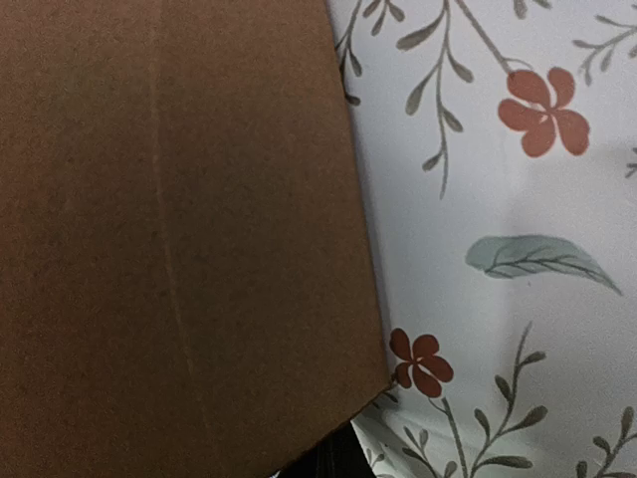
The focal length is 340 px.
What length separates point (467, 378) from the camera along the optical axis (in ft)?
0.22

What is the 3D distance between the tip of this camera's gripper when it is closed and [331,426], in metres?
0.03

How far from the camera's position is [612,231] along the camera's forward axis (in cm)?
4.4

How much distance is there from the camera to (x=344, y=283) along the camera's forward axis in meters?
0.07

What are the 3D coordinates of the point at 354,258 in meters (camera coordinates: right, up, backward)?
(0.008, -0.005, -0.077)

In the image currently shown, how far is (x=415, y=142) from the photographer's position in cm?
7.0

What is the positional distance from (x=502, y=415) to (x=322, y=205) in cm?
6.3

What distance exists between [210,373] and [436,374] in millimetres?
53

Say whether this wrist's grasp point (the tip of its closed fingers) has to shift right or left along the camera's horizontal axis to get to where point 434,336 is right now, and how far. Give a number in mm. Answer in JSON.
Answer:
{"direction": "right", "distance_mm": 25}

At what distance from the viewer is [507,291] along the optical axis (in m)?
0.06

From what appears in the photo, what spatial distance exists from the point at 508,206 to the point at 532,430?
0.05 metres

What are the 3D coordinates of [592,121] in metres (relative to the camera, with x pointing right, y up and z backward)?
(0.048, 0.020, -0.044)

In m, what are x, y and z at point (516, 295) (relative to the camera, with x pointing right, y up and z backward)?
(0.039, -0.011, -0.059)

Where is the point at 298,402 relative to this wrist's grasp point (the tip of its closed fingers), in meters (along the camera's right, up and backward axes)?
(-0.005, 0.021, 0.033)

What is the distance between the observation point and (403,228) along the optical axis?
0.249ft

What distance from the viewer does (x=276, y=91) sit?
6.3 centimetres

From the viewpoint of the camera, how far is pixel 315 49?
74 millimetres

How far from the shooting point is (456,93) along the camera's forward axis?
2.43 inches

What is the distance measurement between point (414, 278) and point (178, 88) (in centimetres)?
6.2

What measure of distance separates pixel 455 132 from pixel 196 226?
0.05 m

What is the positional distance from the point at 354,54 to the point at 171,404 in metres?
0.09
